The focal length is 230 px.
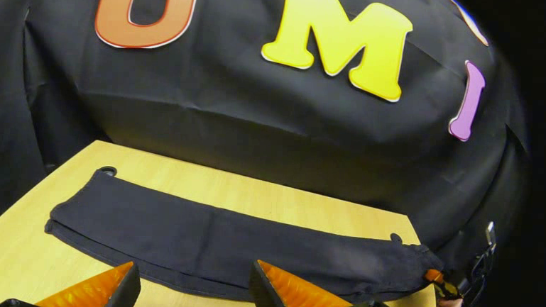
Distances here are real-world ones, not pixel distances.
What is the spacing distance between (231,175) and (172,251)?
32.3 centimetres

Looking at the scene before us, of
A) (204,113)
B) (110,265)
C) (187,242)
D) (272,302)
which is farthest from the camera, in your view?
(204,113)

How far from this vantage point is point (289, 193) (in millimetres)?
638

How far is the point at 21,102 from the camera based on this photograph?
0.350 m

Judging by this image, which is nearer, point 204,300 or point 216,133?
point 204,300

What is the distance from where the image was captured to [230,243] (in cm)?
39.1

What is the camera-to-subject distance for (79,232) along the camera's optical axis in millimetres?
265

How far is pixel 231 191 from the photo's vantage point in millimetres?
560

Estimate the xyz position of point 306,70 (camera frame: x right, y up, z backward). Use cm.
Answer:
(8.5, 20.7, -47.6)

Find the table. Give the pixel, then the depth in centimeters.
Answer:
(19, 259), 15.5 centimeters

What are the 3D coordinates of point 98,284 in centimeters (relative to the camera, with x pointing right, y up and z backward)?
(-8.7, -8.0, -7.4)

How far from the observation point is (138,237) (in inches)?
12.66

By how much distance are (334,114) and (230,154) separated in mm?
290

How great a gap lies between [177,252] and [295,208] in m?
0.336

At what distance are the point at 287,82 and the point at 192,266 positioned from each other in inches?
17.94

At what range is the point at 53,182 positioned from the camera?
0.339 m

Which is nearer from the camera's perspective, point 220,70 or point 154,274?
point 154,274

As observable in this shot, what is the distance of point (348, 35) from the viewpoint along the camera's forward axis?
437 mm
